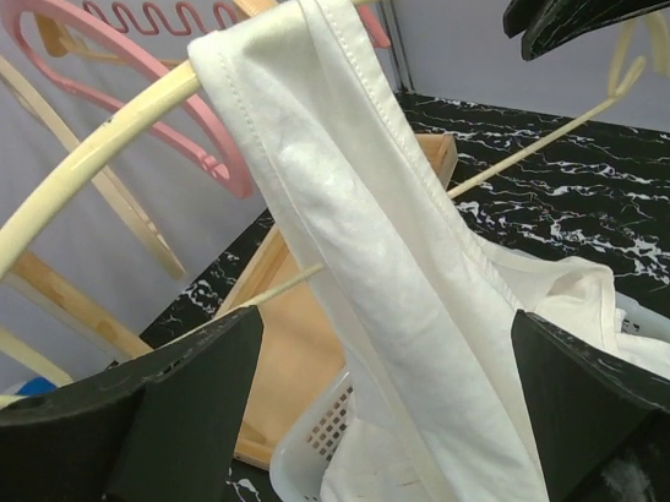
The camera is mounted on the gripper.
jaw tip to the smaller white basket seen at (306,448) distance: 15 inches
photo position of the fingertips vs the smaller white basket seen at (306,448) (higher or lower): Higher
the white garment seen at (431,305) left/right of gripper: Right
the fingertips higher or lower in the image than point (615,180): Lower
